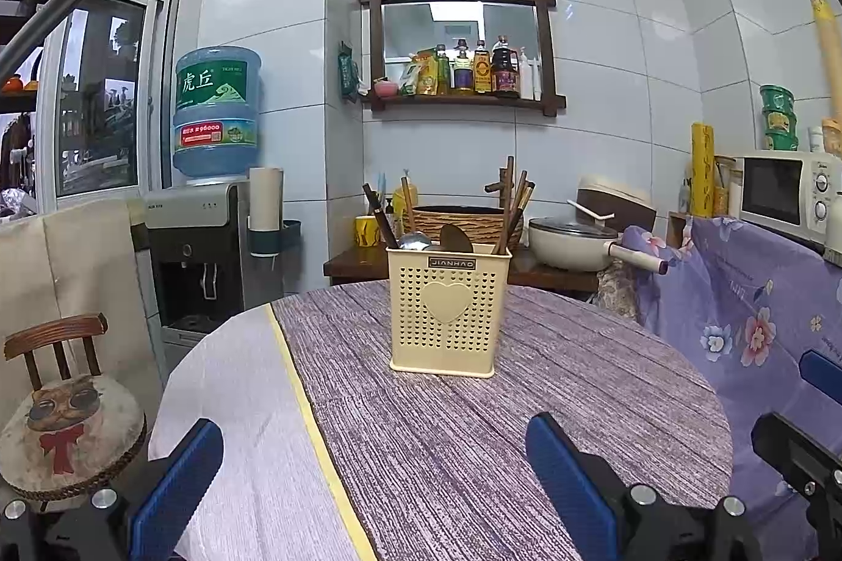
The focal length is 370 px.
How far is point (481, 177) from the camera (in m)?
1.30
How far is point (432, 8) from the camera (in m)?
1.10
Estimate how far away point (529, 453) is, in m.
0.10
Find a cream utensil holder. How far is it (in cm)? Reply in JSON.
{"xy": [445, 299], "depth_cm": 42.2}
